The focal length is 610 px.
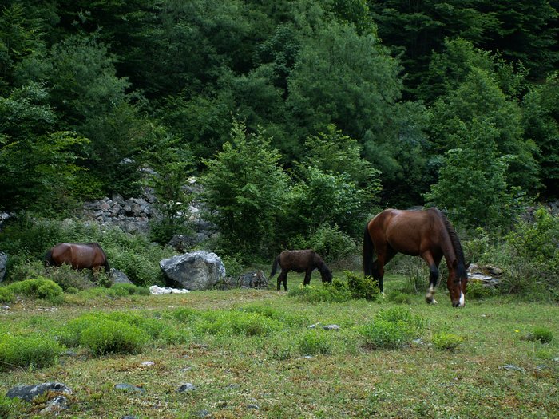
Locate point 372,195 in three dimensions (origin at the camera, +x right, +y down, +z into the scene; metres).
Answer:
(4.46, -0.65, 29.28)

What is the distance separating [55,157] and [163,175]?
267 inches

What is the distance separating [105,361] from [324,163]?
24552mm

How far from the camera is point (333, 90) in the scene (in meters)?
35.8

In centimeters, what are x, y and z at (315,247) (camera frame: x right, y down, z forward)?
(141, 152, 2428)

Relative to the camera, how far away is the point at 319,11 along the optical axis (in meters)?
40.6

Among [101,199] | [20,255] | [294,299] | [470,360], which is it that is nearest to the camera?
[470,360]

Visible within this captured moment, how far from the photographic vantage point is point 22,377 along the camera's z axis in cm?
685

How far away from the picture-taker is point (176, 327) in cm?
995

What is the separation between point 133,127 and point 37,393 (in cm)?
2869

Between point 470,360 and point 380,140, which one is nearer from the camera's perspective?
point 470,360

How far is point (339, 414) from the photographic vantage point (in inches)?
231

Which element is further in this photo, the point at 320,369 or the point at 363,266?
the point at 363,266

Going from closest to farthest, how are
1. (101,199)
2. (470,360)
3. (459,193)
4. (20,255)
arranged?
(470,360), (20,255), (459,193), (101,199)

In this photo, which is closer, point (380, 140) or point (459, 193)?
point (459, 193)

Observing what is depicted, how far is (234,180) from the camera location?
24.6 metres

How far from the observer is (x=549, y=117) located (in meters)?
41.0

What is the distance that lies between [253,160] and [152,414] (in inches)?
777

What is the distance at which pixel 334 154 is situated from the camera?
1230 inches

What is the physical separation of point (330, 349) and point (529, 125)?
36.1m

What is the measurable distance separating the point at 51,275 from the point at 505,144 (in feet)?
88.1

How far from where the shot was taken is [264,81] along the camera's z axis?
3872cm

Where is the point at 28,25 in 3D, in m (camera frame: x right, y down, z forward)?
(-15.11, -11.05, 36.78)
